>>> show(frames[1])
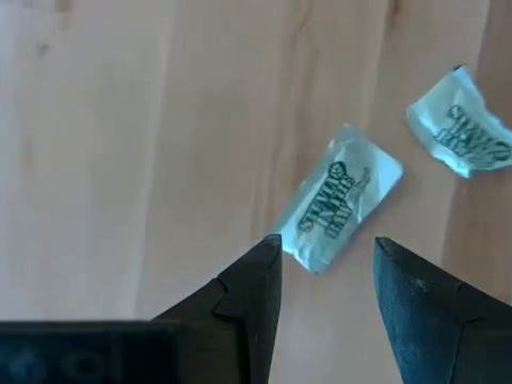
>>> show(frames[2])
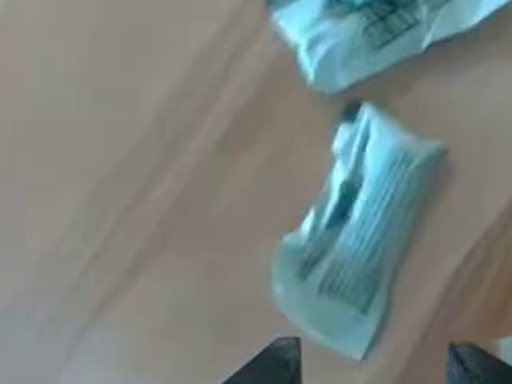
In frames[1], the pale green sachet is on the right.
